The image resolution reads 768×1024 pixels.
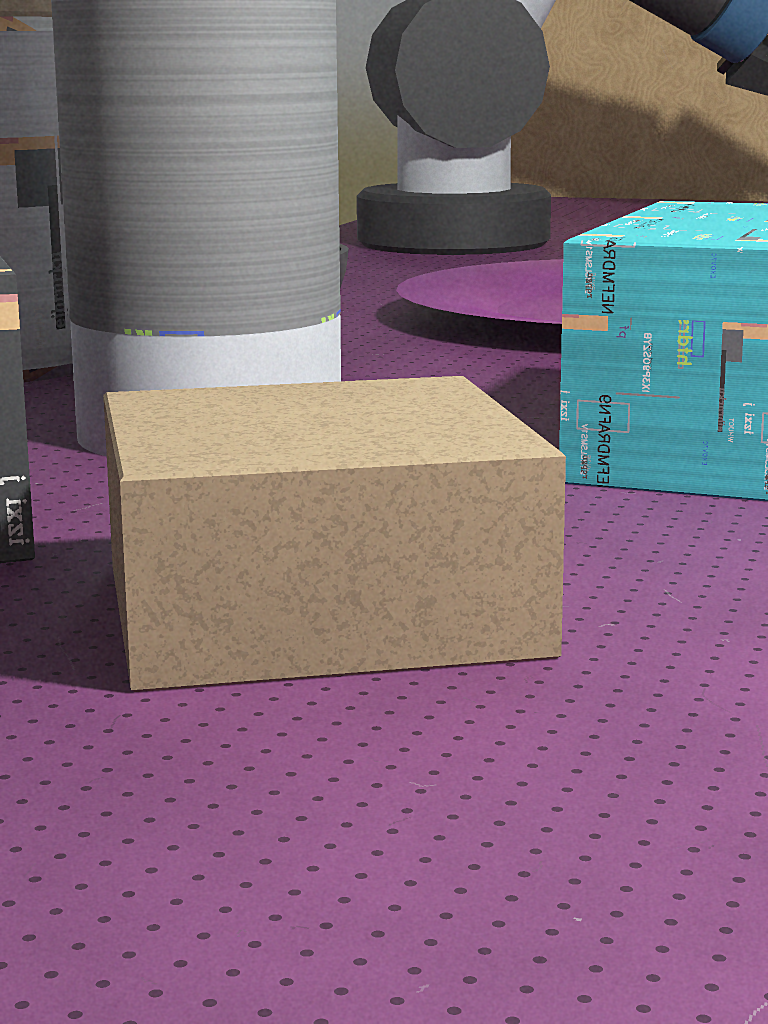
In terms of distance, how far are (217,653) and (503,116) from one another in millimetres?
733

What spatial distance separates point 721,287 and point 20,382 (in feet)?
0.63

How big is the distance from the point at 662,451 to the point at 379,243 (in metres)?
0.59

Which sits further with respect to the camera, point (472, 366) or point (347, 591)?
point (472, 366)

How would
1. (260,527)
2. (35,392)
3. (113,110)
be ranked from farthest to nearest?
(35,392)
(113,110)
(260,527)

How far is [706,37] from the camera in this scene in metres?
1.06

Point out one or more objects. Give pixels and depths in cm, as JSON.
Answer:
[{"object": "box", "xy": [330, 531], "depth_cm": 33.6}]

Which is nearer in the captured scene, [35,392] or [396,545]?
[396,545]

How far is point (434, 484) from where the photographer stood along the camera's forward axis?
1.108 feet

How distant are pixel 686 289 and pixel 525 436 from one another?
130mm

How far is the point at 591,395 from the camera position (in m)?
0.48

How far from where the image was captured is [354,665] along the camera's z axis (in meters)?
0.34

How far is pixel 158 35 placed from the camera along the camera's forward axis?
48.5 cm

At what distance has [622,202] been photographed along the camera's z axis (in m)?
1.34

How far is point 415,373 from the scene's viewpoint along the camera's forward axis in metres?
0.66

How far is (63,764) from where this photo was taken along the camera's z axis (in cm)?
30.4

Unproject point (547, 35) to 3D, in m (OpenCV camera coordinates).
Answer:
(0.133, -0.387, 1.364)

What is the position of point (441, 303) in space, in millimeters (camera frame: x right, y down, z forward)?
(26, -93, 751)
